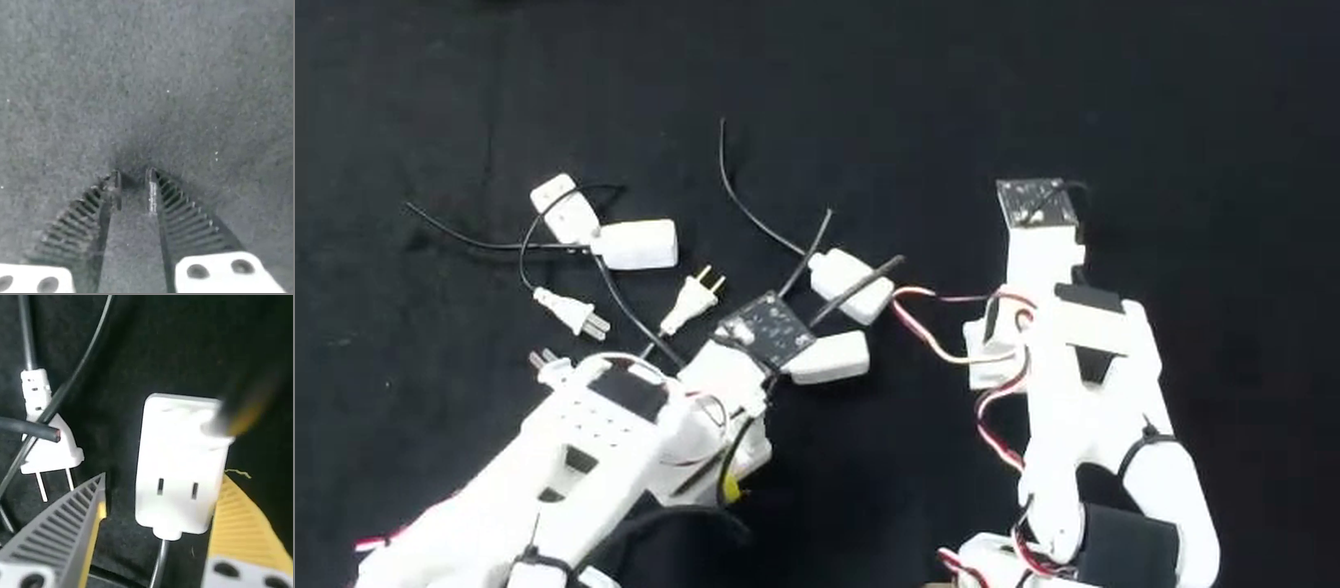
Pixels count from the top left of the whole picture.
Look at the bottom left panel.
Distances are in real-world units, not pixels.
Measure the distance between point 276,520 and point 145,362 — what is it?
89 mm

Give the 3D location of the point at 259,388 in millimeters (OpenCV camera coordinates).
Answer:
(43, -20, 110)

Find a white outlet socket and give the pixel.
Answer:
[178,466]

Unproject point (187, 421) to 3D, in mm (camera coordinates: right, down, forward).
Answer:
(14, -7, 97)

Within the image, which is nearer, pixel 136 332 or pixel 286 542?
pixel 136 332

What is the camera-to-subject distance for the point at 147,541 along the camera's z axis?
0.13m

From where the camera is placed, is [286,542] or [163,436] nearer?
[163,436]

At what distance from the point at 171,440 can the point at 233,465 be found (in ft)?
0.12

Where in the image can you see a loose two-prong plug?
(50, 450)

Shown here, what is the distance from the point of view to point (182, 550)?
0.434 feet

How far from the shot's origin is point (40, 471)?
0.11 metres

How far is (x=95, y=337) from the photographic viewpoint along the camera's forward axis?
98 mm

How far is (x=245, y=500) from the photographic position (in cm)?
10.3

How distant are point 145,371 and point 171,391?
1.3 cm

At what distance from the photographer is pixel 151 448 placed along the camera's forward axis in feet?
0.33

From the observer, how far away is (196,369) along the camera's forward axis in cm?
10.7

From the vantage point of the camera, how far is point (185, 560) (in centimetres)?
13.4

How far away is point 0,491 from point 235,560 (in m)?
0.09

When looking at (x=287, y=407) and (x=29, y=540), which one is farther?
(x=287, y=407)
